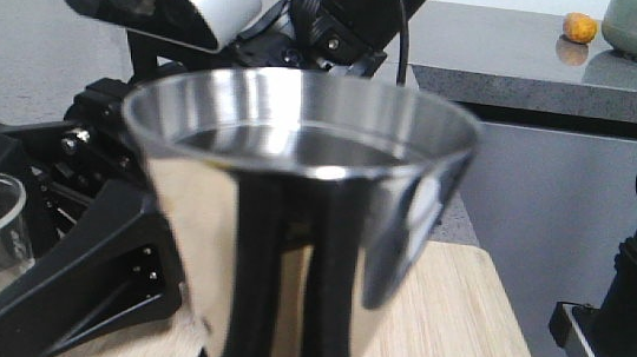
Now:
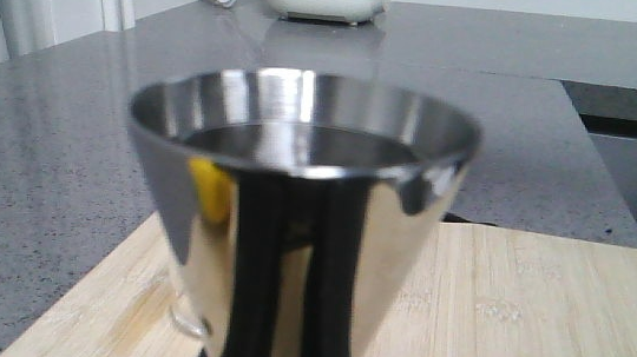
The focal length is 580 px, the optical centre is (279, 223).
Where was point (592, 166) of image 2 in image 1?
hidden
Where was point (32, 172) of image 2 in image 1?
out of view
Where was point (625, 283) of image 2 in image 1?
[445, 282]
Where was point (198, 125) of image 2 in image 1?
moved
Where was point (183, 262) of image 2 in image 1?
moved
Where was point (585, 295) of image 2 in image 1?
[404, 299]
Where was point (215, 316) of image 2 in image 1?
moved
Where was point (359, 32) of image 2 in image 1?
hidden
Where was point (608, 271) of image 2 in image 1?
[429, 270]
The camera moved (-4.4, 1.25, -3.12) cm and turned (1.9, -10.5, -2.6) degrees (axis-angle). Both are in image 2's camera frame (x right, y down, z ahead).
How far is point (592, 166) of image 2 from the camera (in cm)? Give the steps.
Same point in image 1: hidden, so can't triangulate
Estimated depth ≈ 47.9 cm
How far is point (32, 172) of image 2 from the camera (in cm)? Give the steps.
Same point in image 1: out of view, so can't triangulate
Estimated depth ≈ 41.4 cm
